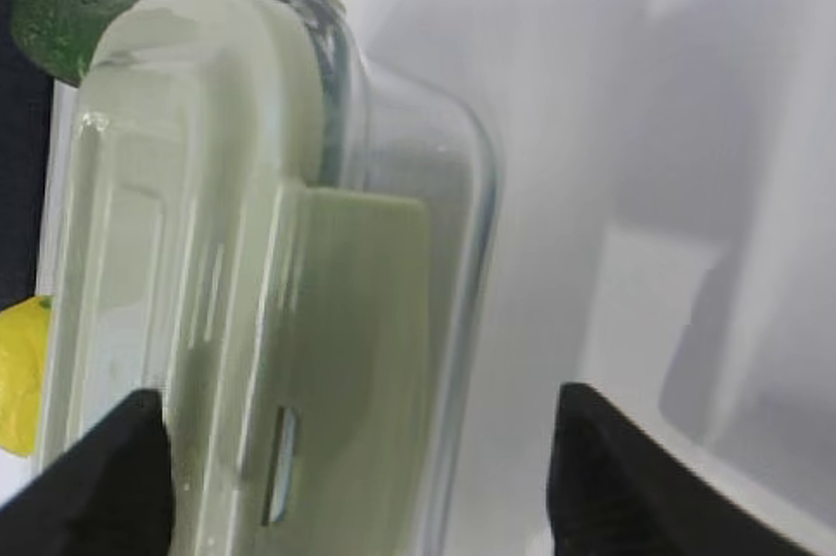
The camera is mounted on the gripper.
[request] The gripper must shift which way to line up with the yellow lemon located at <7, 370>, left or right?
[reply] Looks like left.
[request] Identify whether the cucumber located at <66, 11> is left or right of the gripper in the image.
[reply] Looks like left.
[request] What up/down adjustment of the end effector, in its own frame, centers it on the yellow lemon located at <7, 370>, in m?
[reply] You'd move 0.098 meters down.
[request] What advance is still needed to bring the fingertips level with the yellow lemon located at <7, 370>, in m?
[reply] That'd be 0.185 meters.
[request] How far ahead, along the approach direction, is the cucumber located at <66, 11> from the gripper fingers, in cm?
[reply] Estimated 19.9 centimeters.
